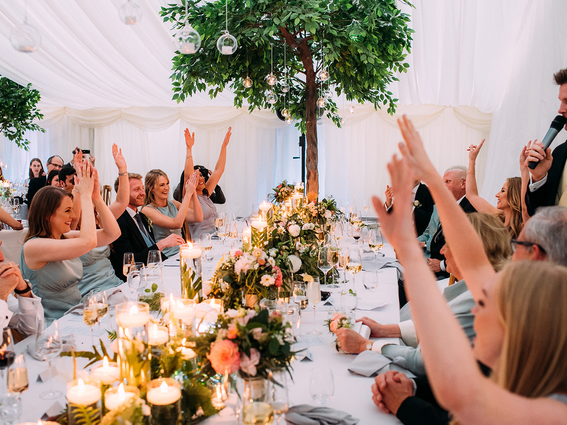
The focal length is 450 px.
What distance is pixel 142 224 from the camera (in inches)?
160

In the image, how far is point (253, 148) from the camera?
936 centimetres

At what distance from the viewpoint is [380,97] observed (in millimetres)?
5347

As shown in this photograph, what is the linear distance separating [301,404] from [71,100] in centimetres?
891

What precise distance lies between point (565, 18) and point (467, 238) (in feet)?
14.5

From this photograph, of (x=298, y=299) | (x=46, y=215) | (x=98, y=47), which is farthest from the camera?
(x=98, y=47)

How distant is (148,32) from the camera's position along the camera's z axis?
5.97m

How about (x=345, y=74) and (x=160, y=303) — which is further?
(x=345, y=74)

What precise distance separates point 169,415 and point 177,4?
4.46 meters

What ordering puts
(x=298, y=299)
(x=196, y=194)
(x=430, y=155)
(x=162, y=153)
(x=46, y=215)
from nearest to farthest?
(x=298, y=299) < (x=46, y=215) < (x=196, y=194) < (x=430, y=155) < (x=162, y=153)

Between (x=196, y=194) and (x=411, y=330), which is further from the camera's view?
(x=196, y=194)

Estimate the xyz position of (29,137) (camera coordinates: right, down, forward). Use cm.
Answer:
(-600, -176, 1062)

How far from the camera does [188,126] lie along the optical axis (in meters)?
9.51

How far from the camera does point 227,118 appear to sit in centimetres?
924

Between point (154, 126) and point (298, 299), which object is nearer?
point (298, 299)

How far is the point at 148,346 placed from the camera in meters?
1.26

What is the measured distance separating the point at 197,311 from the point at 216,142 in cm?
811

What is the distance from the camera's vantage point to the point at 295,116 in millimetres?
5986

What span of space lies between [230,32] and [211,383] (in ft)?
11.7

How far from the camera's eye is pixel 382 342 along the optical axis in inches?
74.0

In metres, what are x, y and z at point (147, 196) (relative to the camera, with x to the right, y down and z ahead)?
(-1.36, -0.16, 4.47)

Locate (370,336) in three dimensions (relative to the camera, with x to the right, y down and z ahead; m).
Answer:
(0.41, 0.58, 2.08)

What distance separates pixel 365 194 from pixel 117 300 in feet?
23.4
